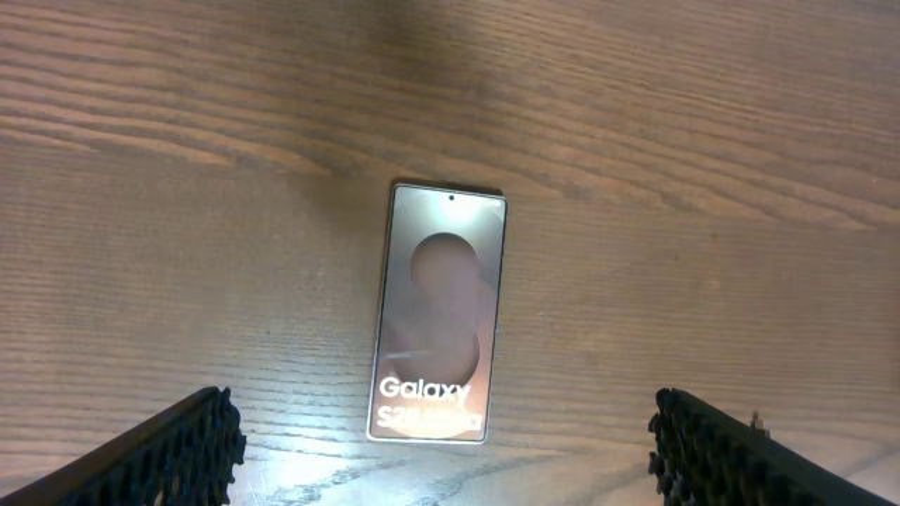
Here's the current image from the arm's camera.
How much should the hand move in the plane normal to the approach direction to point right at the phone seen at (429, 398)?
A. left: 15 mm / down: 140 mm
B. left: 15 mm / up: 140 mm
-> A
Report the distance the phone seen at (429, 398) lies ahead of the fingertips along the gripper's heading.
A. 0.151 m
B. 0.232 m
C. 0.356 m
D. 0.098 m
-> A
